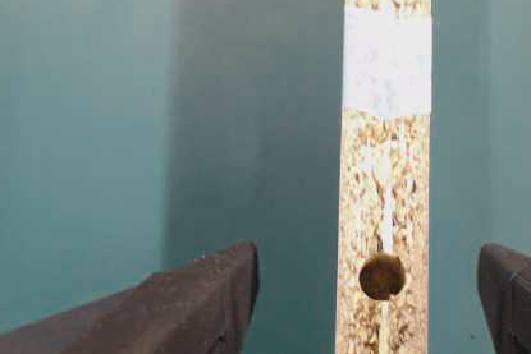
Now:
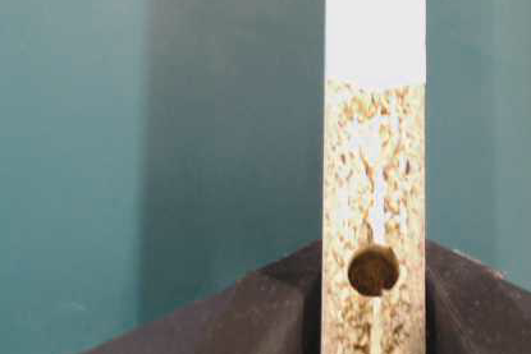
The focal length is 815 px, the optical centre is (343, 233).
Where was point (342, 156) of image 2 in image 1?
[356, 175]
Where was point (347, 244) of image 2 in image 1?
[359, 253]
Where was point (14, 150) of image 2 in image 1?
[50, 163]
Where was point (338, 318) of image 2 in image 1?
[350, 319]
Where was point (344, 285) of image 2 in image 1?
[356, 289]
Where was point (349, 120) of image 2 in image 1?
[363, 144]
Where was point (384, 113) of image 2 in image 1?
[394, 138]
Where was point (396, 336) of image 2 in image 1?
[401, 336]
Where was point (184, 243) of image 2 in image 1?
[205, 252]
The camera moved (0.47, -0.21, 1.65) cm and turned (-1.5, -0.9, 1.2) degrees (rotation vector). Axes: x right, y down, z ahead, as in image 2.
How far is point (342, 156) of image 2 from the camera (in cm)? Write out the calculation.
In image 1: (356, 175)
Lens distortion: small
With the camera's turn undone = (356, 175) rotated by (1.5, 0.9, -1.2) degrees = (367, 153)
Shift in x = 367 − 342 = 25 px
Pixels from centre = 367 − 343 = 24 px
Depth = (focal length × move right − pixels from centre × move ahead) ÷ shift = (815 × 0.47 − 24 × 1.65) ÷ 25 = (383.05 − 39.6) ÷ 25 = 343.45 ÷ 25 = 13.7 cm
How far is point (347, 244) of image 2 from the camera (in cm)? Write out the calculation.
In image 1: (359, 253)
Lens distortion: small
With the camera's turn undone = (359, 253) rotated by (1.5, 0.9, -1.2) degrees = (372, 231)
Shift in x = 372 − 347 = 25 px
Pixels from centre = 372 − 343 = 29 px
Depth = (focal length × move right − pixels from centre × move ahead) ÷ shift = (815 × 0.47 − 29 × 1.65) ÷ 25 = (383.05 − 47.85) ÷ 25 = 335.2 ÷ 25 = 13.4 cm
